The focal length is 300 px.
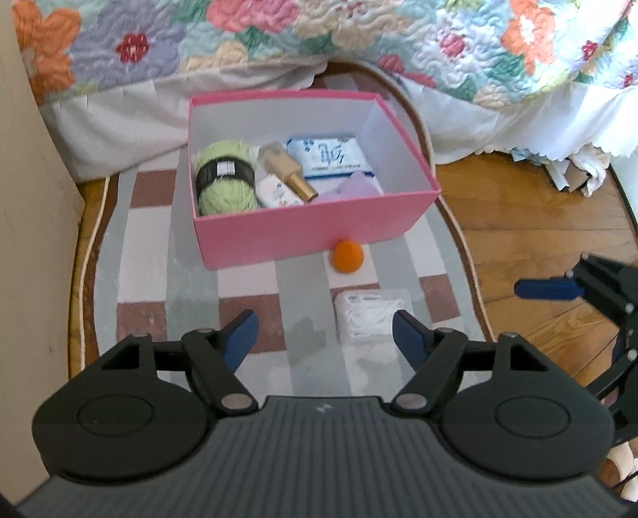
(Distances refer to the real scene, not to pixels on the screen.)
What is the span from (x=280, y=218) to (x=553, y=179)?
853 millimetres

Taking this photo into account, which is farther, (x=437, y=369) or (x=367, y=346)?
(x=367, y=346)

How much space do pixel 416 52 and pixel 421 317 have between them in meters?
0.377

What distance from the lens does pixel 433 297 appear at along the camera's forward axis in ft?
1.279

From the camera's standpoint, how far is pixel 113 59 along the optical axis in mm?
248

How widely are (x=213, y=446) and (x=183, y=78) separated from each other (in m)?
0.443

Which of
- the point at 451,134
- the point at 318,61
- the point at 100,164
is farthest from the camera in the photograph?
the point at 451,134

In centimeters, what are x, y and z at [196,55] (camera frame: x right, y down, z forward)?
(-17.7, -26.9, 33.2)

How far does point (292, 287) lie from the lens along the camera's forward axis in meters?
0.350

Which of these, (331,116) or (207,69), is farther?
(331,116)

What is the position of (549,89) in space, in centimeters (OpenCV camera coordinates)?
(40.1, -27.5, 35.0)

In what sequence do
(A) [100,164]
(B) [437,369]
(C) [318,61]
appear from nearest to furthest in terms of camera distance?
(B) [437,369] → (A) [100,164] → (C) [318,61]

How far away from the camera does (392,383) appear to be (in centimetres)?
31.7

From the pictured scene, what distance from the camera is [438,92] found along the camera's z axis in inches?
16.22

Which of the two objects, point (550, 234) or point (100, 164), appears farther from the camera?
point (550, 234)

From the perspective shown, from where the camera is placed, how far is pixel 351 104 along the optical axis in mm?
419

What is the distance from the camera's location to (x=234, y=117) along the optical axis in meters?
0.377

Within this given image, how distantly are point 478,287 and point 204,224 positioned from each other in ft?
1.303

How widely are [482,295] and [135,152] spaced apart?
1.872 ft

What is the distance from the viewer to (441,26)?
0.305 meters

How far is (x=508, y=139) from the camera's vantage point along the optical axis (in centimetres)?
57.2

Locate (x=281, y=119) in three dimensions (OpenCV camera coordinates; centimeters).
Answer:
(-5.9, -18.6, 41.0)

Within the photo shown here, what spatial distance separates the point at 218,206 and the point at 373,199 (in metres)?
0.164
